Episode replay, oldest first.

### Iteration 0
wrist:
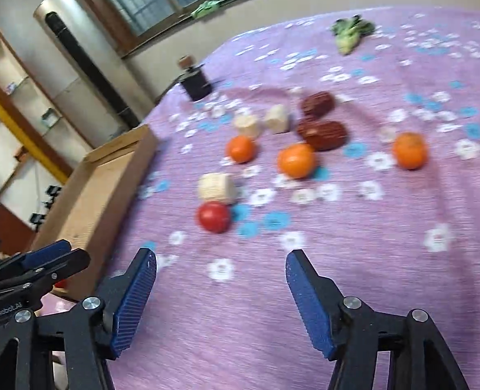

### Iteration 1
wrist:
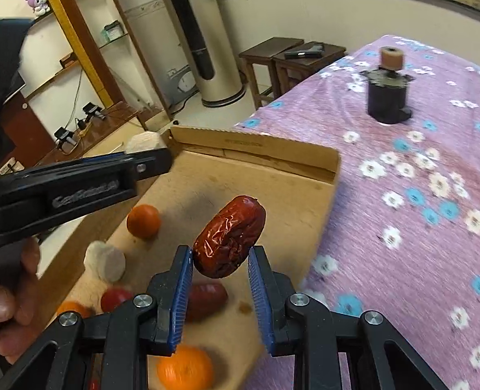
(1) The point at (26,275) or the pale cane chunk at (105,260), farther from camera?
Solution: pale cane chunk at (105,260)
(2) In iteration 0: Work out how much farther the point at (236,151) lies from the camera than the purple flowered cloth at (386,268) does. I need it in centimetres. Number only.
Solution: 13.0
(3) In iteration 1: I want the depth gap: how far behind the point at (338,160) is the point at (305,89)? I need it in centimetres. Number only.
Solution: 15.1
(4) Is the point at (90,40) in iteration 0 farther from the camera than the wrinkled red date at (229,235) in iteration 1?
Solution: Yes.
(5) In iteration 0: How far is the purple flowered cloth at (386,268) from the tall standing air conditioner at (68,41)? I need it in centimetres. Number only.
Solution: 215.1
